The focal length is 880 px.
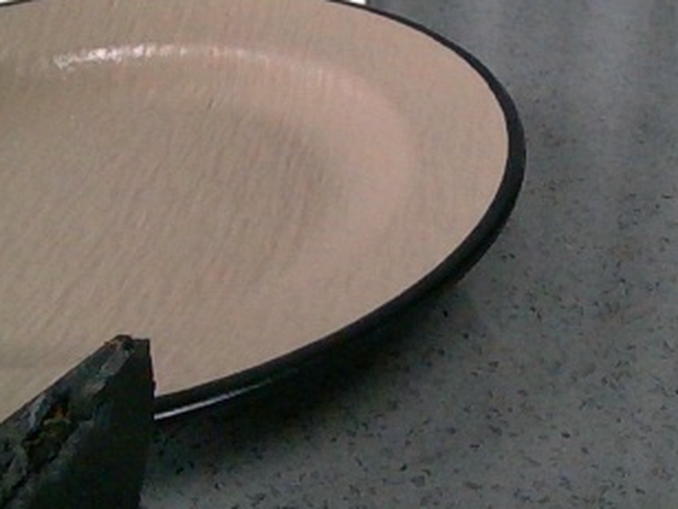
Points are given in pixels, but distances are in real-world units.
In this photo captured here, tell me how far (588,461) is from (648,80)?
0.22 meters

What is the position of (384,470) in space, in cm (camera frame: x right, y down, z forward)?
(1.1, 4.9, 20.6)

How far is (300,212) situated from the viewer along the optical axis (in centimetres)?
26.1

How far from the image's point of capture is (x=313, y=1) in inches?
12.23

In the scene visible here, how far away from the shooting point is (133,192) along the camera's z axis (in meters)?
0.27

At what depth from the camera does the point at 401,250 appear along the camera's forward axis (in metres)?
0.21

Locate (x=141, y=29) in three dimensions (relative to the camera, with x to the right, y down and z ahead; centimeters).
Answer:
(-7.1, -8.1, 31.8)

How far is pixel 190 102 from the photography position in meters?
0.31

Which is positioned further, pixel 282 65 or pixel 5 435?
pixel 282 65

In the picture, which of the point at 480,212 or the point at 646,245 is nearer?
the point at 480,212

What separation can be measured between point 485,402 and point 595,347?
38mm

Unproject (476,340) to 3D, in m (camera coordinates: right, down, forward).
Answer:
(0.038, 0.023, 0.239)

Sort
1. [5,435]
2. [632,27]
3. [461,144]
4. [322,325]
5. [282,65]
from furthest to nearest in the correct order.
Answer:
[632,27], [282,65], [461,144], [322,325], [5,435]

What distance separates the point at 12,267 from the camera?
9.67 inches

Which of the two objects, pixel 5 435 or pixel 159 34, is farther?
pixel 159 34

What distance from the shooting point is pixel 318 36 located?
0.30 metres

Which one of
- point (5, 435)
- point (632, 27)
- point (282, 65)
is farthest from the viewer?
point (632, 27)

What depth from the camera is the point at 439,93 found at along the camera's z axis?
0.27 meters

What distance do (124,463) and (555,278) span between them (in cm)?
18.4

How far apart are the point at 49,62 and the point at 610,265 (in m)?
0.20

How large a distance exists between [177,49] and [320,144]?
73 mm

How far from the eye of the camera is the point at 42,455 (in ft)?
0.27

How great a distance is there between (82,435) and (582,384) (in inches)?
6.39
